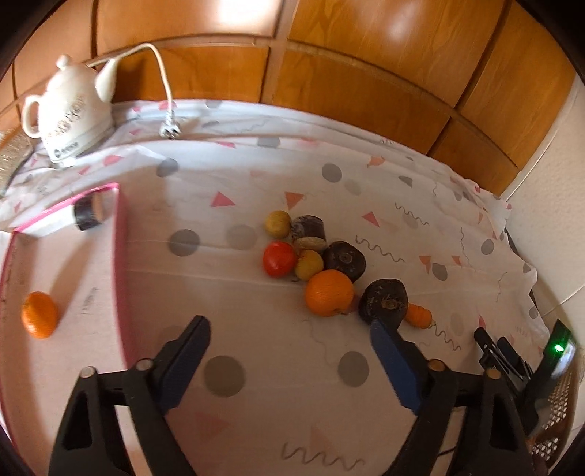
From where the picture was taken, the small carrot at 418,315 is about 0.19 meters away.
The camera's distance to the spot at 257,62 is greater than its distance to the spot at 276,348 by 0.11 meters.
The depth of the spot at 338,390 is 0.15 meters.
The pink-rimmed tray at 119,256 lies at roughly 0.15 meters from the camera.
Between the spot at 353,204 and the red tomato at 279,258, the lens is nearest to the red tomato at 279,258.
Relative to the camera, the large round orange at 329,293 sits at a depth of 0.17 meters.
